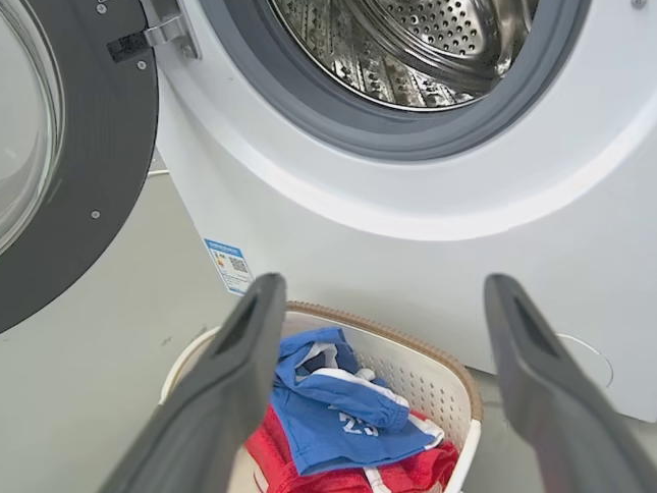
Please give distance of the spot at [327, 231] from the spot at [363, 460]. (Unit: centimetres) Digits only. 24.5
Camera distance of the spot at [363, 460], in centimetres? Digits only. 46.2
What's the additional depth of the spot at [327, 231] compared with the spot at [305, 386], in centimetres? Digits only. 9.3
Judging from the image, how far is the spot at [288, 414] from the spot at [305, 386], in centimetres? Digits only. 3.4
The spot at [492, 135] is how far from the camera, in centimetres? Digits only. 41.2
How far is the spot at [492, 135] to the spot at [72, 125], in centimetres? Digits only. 36.6
